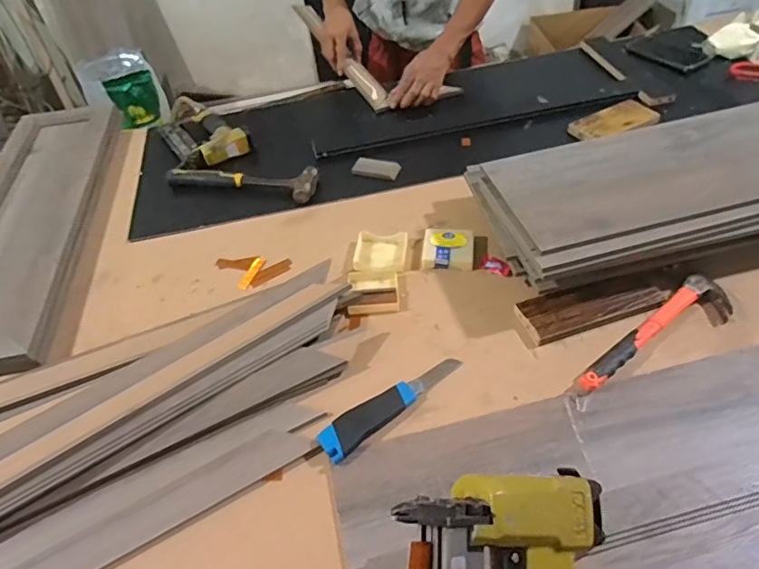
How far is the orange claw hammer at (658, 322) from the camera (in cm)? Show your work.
Opposite edges: (580, 394), (709, 279)
True size across the line of sight ≈ 21.3 cm
Apparent size = √((709 − 580)² + (394 − 279)²) = 173 px
Focal length ≈ 510 px
Distance from the camera = focal length × true size / apparent size = 510 × 21.3 / 173 = 62.8 cm
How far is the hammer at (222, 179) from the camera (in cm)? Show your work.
Opposite edges: (169, 184), (319, 181)
True size across the line of sight ≈ 27.0 cm
Apparent size = √((319 − 169)² + (184 − 181)²) = 150 px
Distance from the camera = focal length × true size / apparent size = 510 × 27.0 / 150 = 91.8 cm
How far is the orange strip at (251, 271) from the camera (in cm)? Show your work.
Opposite edges: (262, 257), (241, 290)
True size across the line of sight ≈ 5.9 cm
Apparent size = √((262 − 241)² + (290 − 257)²) = 39 px
Distance from the camera = focal length × true size / apparent size = 510 × 5.9 / 39 = 77.2 cm
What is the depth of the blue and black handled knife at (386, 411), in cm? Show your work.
Opposite edges: (329, 458), (454, 358)
True size across the line of sight ≈ 19.0 cm
Apparent size = √((454 − 329)² + (458 − 358)²) = 160 px
Distance from the camera = focal length × true size / apparent size = 510 × 19.0 / 160 = 60.6 cm
